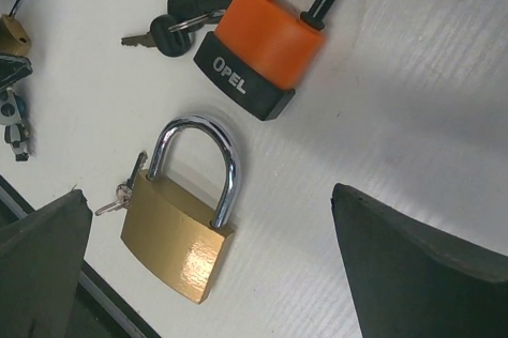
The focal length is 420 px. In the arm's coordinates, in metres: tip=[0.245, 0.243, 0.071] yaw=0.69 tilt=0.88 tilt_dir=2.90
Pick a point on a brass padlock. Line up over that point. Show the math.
Brass padlock: at (10, 39)
Going straight down, the gripper lands at: (286, 161)
Error right in the picture ≈ -0.206 m
Error up in the picture ≈ 0.062 m
Picture right, in the arm's axes = (cos(yaw), sin(yaw)) = (cos(0.69), sin(0.69)) = (0.771, 0.637)
Picture up, in the arm's axes = (-sin(yaw), cos(yaw)) = (-0.637, 0.771)
Move = error right * picture right + error up * picture up = -0.206 * (0.771, 0.637) + 0.062 * (-0.637, 0.771) = (-0.198, -0.083) m
Goal = tip + move = (0.245, 0.243) + (-0.198, -0.083) = (0.047, 0.160) m
Length of the move = sqrt((-0.198)^2 + (-0.083)^2) = 0.215 m
Lined up before moving (within 0.02 m)? 0.215 >= 0.02, so no
